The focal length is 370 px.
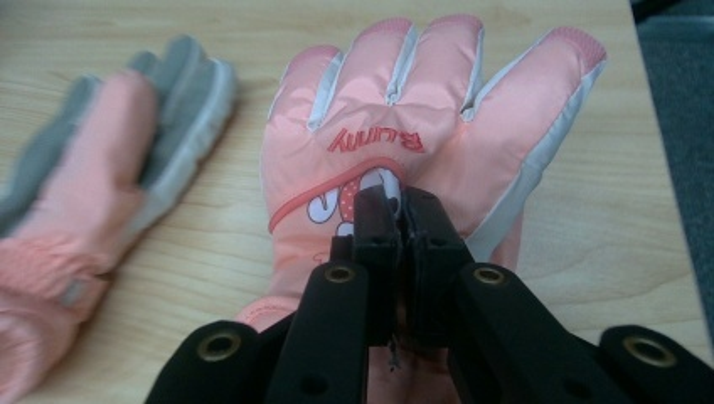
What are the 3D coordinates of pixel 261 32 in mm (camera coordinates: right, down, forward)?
(-71, -127, 273)

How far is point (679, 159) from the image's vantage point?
2.691 ft

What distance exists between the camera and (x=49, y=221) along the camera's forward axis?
0.553 feet

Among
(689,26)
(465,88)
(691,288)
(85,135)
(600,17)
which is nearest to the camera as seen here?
(465,88)

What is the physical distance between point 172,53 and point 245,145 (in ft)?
0.253

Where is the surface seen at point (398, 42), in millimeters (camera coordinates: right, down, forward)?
(16, -60, 137)

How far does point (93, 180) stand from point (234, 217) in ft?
0.221

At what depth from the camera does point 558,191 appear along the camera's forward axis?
0.187 metres

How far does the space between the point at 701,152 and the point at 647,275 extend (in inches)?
36.80

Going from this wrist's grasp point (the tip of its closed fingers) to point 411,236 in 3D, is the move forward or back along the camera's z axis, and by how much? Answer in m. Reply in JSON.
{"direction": "back", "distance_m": 0.028}

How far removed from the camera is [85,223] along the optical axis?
0.169 meters

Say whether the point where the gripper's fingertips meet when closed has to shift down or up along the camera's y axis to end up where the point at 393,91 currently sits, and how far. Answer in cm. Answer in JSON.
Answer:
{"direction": "up", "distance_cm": 4.5}

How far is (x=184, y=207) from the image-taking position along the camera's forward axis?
0.210m

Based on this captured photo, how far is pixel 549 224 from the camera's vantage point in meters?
0.180

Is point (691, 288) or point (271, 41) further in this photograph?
point (271, 41)

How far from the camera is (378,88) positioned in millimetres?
129

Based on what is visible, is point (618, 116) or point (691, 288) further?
point (618, 116)

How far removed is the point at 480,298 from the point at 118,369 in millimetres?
184

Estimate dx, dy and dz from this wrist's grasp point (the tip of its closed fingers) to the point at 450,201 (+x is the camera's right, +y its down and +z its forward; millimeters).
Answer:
(21, -7, 6)

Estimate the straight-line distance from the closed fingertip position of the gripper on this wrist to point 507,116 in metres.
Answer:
0.052

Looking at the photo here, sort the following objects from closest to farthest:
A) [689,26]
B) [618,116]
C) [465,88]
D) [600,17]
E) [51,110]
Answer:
1. [465,88]
2. [618,116]
3. [600,17]
4. [51,110]
5. [689,26]

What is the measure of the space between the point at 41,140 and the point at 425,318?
248mm

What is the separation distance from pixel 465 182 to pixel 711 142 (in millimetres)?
1058

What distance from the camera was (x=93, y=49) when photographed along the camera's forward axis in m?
0.292

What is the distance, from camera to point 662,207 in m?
0.175

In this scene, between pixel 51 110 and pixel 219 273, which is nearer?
pixel 219 273

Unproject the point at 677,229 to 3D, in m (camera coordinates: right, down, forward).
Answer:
(0.150, 0.013, 0.169)
